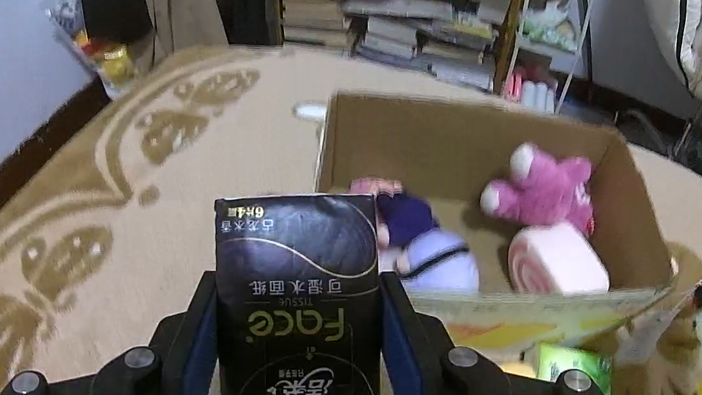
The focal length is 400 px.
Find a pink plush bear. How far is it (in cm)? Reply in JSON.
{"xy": [547, 191], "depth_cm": 24.5}
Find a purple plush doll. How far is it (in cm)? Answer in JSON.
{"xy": [436, 260], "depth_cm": 24.4}
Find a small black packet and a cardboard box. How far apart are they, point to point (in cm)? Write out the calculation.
Small black packet: pixel (297, 260), depth ≈ 10.6 cm
Cardboard box: pixel (443, 147), depth ≈ 29.1 cm
Gap across the image ≈ 12.0 cm
Depth gap = 29.1 − 10.6 = 18.5 cm
Total distance = √(gap across the image² + depth gap²) = √(12.0² + 18.5²) = 22.1 cm
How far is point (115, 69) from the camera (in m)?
1.070
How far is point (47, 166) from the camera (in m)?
0.419
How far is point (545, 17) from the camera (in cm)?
85.5
